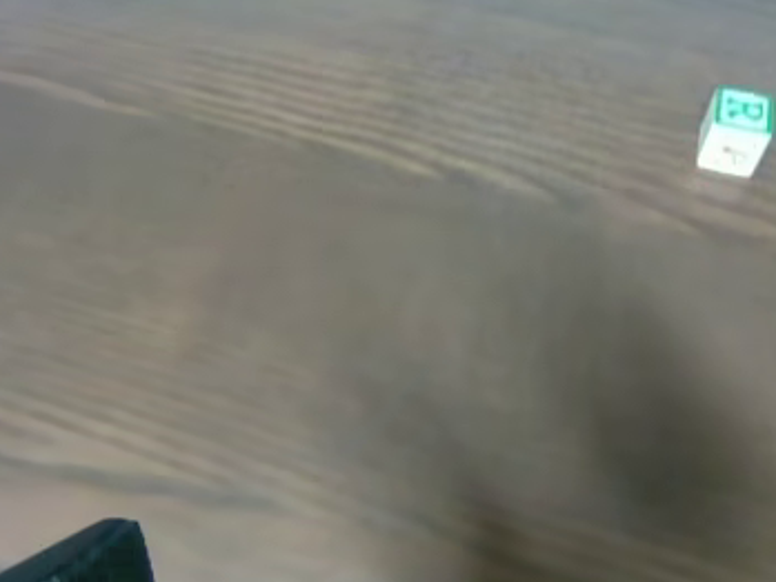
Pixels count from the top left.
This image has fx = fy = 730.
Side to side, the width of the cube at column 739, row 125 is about 34mm.
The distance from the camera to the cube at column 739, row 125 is 359mm.
